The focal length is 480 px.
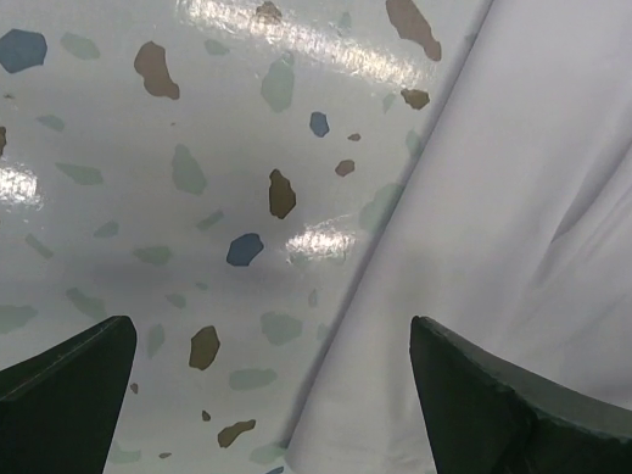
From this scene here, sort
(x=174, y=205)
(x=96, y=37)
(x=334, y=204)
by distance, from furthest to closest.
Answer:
(x=334, y=204)
(x=174, y=205)
(x=96, y=37)

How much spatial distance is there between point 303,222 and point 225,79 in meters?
0.06

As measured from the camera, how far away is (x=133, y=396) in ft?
0.62

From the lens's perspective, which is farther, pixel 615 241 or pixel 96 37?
pixel 615 241

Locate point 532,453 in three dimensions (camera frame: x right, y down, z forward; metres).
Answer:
(0.034, 0.034, 0.074)

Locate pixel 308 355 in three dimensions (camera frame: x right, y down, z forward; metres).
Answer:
(-0.003, 0.053, 0.213)

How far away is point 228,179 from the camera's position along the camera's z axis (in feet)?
0.58

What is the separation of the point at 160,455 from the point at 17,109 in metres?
0.15

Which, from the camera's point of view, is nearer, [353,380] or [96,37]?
[96,37]

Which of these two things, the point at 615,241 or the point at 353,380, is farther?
the point at 615,241

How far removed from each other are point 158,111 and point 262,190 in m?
0.05

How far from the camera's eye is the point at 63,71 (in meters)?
0.15

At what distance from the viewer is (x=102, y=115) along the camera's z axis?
0.16m

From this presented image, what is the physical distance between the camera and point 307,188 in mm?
188

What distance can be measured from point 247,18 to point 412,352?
0.404 feet

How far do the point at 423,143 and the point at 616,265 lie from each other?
0.14m

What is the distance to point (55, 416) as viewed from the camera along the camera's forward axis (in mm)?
94

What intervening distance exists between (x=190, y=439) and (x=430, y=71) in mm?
186

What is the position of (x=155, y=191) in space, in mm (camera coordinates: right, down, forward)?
(-58, -16, 169)

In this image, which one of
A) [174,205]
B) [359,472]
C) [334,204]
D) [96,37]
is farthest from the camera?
[359,472]

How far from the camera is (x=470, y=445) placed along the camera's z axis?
0.324ft

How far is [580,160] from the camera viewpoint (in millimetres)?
230

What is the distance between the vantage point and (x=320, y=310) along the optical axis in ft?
0.68
